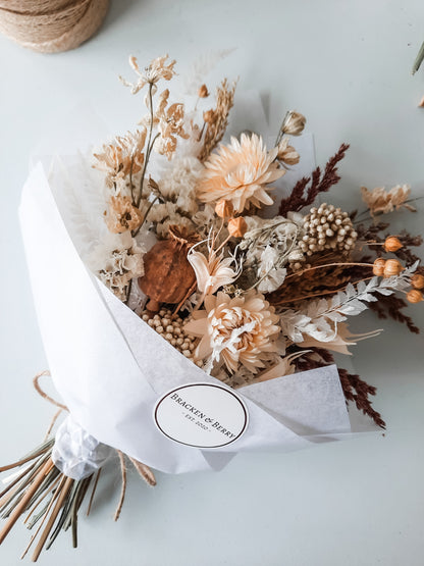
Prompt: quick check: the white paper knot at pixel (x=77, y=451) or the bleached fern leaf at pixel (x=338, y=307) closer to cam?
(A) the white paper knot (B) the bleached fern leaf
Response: B

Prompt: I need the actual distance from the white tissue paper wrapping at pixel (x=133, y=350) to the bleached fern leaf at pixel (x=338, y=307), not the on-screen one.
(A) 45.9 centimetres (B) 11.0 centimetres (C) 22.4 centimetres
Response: B

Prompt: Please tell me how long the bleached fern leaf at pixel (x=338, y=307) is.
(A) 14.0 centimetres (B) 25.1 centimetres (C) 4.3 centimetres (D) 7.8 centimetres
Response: D

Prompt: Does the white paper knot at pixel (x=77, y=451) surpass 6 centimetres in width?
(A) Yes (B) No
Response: B

